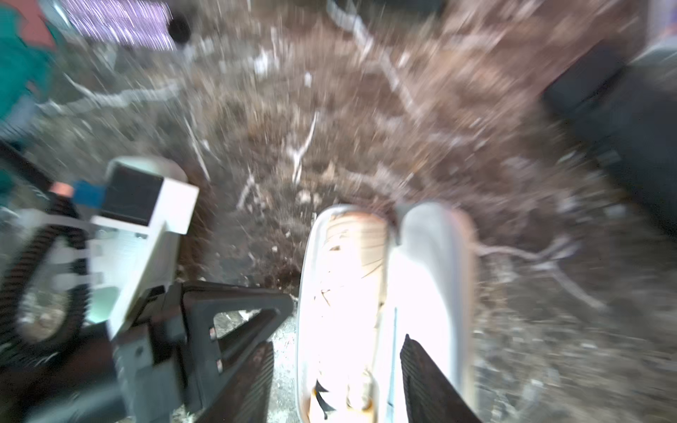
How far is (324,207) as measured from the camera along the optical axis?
0.24m

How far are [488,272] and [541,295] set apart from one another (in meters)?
0.04

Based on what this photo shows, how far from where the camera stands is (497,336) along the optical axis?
0.19 metres

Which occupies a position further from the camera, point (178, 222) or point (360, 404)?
point (360, 404)

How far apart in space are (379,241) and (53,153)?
506mm

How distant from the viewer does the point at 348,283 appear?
7.27 inches

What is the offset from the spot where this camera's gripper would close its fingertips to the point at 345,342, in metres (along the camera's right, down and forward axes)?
(0.003, 0.040, 0.092)

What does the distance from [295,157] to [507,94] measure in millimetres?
206

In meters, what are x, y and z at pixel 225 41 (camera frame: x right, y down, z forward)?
(-0.139, -0.209, 0.302)

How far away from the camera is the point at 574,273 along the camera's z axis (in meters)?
0.18

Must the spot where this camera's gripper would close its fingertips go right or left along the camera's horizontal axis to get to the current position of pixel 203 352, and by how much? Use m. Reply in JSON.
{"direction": "left", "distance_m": 0.086}

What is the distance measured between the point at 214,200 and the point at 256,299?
0.489 ft

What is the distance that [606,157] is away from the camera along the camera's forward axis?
169 millimetres

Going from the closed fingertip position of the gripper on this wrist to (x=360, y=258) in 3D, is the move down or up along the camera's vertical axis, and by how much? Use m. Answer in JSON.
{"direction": "up", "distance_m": 0.021}

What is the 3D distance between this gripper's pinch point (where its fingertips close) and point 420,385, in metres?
0.03

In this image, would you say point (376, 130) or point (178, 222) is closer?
point (178, 222)

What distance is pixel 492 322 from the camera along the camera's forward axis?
194 millimetres

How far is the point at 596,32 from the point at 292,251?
321mm

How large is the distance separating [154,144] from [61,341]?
0.25 metres

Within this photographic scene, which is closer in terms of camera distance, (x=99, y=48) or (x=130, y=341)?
(x=130, y=341)

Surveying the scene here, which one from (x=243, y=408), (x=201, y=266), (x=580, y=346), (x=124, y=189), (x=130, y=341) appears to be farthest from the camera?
(x=201, y=266)

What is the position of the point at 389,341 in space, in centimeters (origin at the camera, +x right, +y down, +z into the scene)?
(4.5, 9.6, 19.7)

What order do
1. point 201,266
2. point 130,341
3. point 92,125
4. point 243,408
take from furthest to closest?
point 92,125
point 201,266
point 130,341
point 243,408

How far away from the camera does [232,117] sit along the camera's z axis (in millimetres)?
285

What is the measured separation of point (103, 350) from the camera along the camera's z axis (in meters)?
0.13

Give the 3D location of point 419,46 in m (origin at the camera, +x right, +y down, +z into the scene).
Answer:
(0.084, -0.159, 0.237)

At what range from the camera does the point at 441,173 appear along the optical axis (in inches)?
8.56
